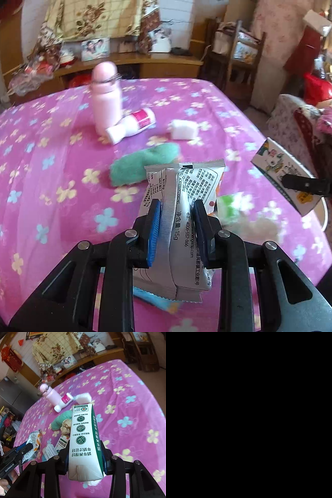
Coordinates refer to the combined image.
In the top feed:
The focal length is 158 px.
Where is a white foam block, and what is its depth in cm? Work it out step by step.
Position in the image: (183, 129)
Edges: (183, 140), (183, 119)
Apparent span = 140 − 119 = 21 px
Real span ≈ 4.7 cm
Distance from the camera = focal length × real span / apparent span = 158 × 4.7 / 21 = 35.4 cm
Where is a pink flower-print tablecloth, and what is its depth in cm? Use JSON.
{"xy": [51, 143], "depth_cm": 30.5}
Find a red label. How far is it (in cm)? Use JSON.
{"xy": [144, 118], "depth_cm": 33.6}
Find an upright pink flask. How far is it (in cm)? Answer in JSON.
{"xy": [106, 98], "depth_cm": 27.2}
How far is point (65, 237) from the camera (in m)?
0.188
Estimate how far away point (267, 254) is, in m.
0.056
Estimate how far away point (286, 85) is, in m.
1.234
